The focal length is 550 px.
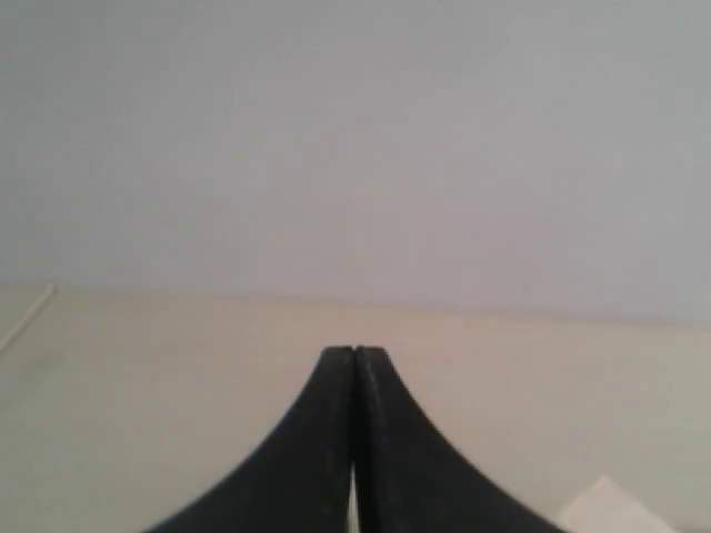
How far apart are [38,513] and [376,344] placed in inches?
14.09

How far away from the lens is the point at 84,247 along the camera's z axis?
0.66 m

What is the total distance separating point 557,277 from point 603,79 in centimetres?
24.0

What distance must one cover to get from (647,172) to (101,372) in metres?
0.62

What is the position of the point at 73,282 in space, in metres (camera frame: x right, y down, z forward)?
(-0.352, 0.051, 0.694)

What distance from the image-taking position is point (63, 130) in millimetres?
581

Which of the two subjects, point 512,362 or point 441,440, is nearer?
point 441,440

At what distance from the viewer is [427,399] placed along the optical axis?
574 millimetres

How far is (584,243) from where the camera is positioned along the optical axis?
64.2cm

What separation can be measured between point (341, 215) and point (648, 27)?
354mm

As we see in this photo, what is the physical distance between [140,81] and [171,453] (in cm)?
35.8

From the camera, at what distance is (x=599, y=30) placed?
517 millimetres

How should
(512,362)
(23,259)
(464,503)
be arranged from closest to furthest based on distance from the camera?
(464,503) < (512,362) < (23,259)

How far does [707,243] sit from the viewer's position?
63.8cm

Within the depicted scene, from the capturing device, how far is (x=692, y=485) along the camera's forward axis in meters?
0.50

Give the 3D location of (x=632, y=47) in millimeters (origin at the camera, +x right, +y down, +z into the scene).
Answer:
(265, -185, 524)

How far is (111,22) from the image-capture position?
0.52m

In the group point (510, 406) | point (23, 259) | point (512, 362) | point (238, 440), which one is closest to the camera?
point (238, 440)

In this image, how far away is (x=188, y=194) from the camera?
619mm

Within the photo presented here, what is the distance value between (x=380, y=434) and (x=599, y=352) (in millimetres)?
652

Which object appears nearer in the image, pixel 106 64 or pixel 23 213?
pixel 106 64

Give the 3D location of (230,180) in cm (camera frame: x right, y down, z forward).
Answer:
(-13.7, -6.8, 60.8)

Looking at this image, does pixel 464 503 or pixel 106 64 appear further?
pixel 106 64
